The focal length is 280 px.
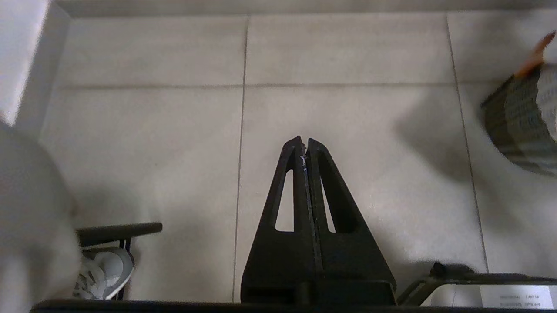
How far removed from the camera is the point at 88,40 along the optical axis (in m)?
0.875

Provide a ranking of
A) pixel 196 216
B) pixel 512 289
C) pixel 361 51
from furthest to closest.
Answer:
1. pixel 361 51
2. pixel 196 216
3. pixel 512 289

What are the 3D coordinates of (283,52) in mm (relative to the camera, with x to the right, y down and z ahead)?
(9, -309, 835)

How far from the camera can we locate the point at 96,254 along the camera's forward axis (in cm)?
54.9

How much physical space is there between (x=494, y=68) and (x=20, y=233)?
1.018 meters

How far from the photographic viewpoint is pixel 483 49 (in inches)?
31.65

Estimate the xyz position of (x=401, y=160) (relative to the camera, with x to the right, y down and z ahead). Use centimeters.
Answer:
(31.8, 0.7, 74.4)

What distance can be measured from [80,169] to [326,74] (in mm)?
735

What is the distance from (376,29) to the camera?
32.94 inches

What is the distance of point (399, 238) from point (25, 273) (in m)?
0.709

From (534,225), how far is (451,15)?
0.615m

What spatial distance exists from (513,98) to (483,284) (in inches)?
16.90

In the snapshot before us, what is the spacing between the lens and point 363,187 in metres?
0.732

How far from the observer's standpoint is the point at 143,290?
69.6 cm

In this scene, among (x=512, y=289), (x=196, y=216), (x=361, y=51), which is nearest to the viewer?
(x=512, y=289)

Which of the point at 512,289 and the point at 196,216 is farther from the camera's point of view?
the point at 196,216

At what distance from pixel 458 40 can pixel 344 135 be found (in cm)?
44.1

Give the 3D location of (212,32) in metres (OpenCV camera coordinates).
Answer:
(-0.205, -0.379, 0.861)

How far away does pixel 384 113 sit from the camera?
0.776 metres

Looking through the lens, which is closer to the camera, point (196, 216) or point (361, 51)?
point (196, 216)

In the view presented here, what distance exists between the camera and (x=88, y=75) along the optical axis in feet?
2.777

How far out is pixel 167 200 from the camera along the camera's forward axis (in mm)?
747
